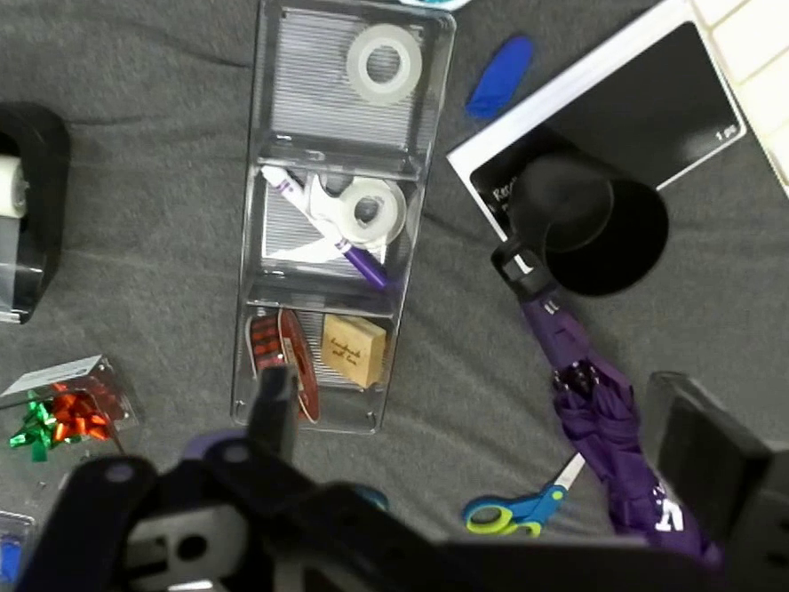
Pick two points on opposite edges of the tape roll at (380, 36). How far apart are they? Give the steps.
Actual size: about 5.4 cm
Edges: (347, 64), (422, 64)
Apparent size = 422 - 347 = 75 px
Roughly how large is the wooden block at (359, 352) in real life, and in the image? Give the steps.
Actual size: about 5.2 cm
Edges: (322, 347), (384, 356)
Apparent size = sqrt((384 - 322)^2 + (356 - 347)^2) = 63 px
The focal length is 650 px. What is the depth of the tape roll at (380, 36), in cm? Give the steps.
Depth = focal length * actual size / apparent size = 650 * 5.4 / 75 = 46.8 cm
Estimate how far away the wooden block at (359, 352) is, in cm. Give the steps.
Depth = focal length * actual size / apparent size = 650 * 5.2 / 63 = 53.7 cm
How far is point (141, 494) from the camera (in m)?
0.101
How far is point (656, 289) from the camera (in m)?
0.575
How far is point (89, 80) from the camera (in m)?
0.474
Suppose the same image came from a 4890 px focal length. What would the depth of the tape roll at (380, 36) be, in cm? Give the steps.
Depth = focal length * actual size / apparent size = 4890 * 5.4 / 75 = 352.1 cm
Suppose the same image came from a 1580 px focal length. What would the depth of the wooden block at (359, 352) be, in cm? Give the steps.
Depth = focal length * actual size / apparent size = 1580 * 5.2 / 63 = 130.4 cm
